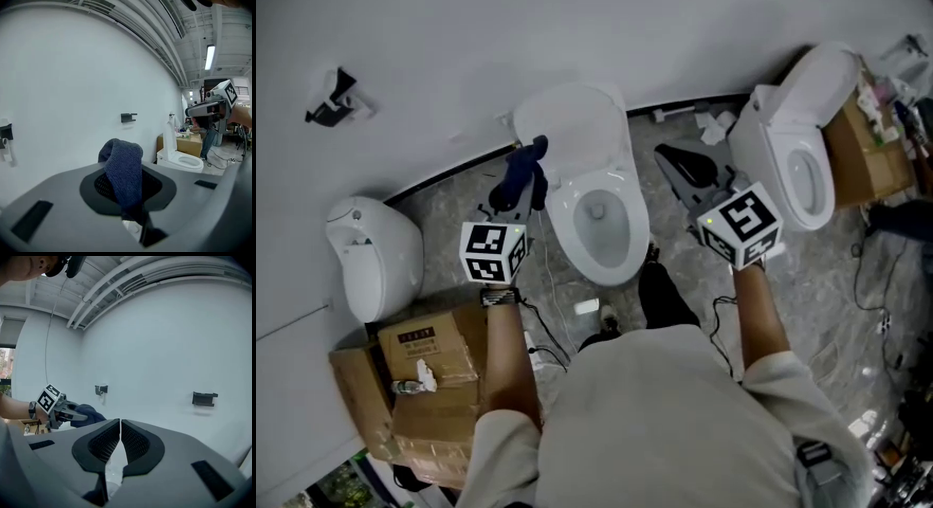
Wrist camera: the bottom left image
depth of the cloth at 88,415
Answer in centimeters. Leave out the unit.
24.3
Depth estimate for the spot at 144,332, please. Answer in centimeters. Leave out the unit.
71.4
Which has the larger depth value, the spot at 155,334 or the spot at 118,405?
spot at 118,405
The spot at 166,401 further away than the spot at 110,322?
no
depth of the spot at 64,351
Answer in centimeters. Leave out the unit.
130.2
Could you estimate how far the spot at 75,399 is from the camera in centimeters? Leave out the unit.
152.7
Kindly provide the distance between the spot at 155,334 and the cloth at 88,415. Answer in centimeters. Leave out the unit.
84.8
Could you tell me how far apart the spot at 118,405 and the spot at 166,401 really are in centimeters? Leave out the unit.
54.5
